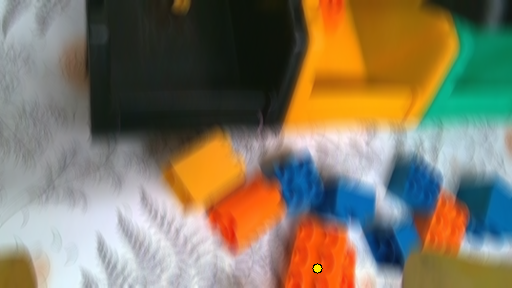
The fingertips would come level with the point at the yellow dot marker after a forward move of 0.104 m.
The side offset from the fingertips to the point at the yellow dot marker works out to 0.066 m right.
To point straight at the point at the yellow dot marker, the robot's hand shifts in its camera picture down.
